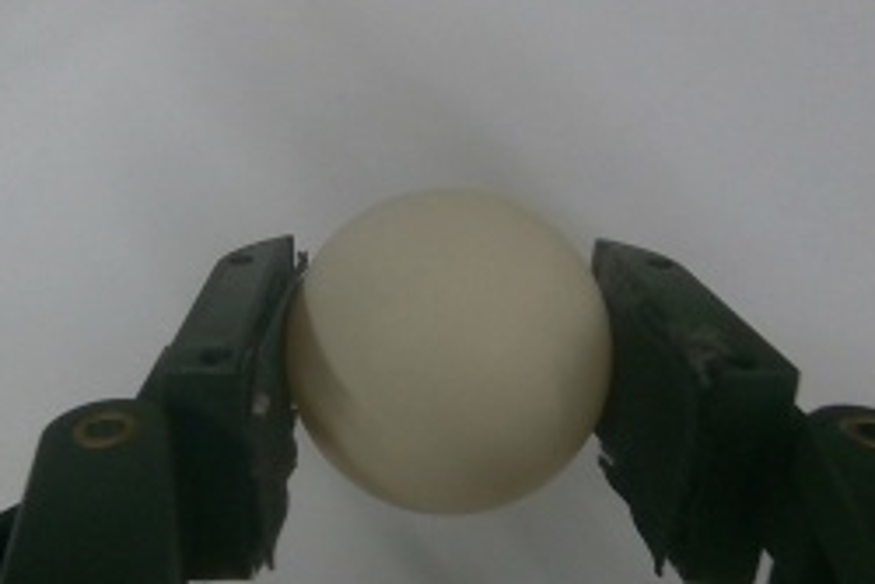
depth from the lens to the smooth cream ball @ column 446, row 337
85 millimeters from the camera.
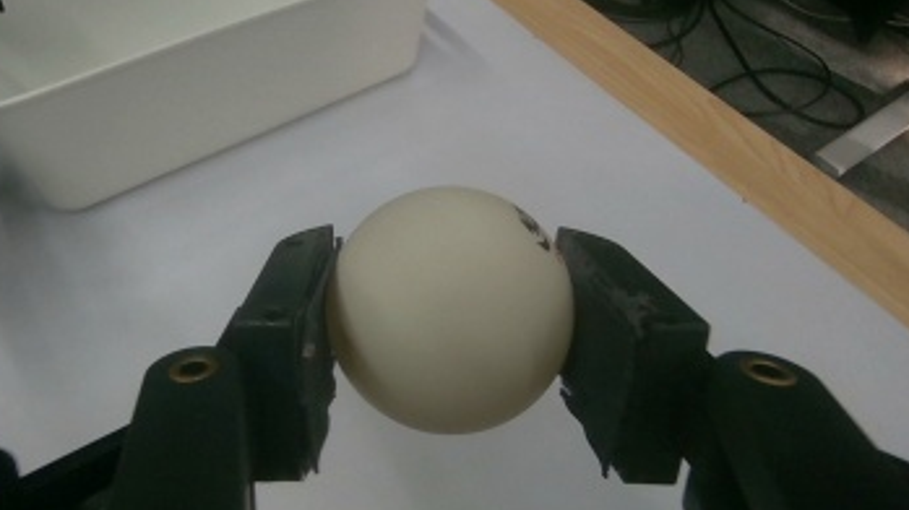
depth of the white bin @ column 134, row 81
287 millimeters from the camera.
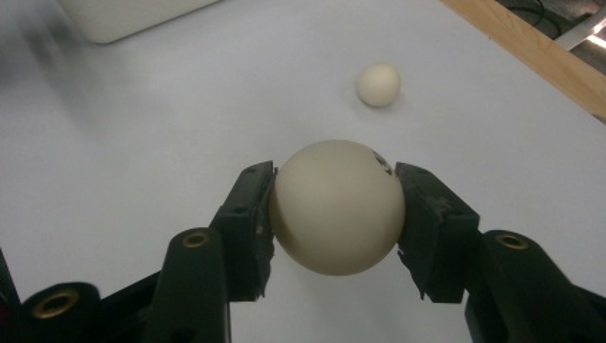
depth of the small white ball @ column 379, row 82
276 millimeters from the camera.
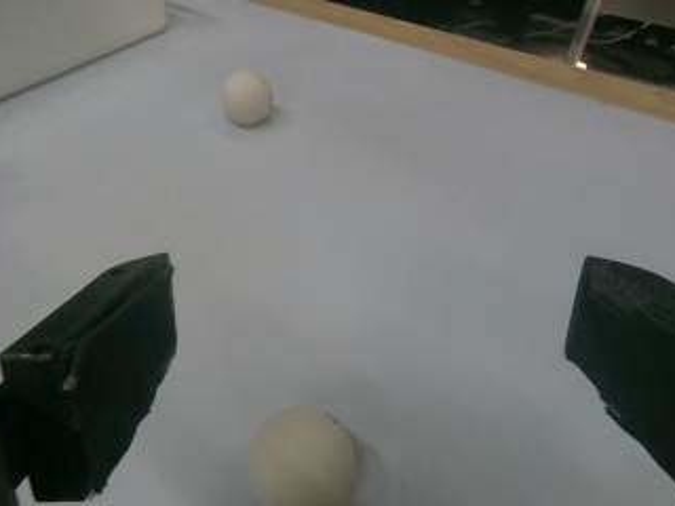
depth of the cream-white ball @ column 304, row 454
163 millimeters from the camera.
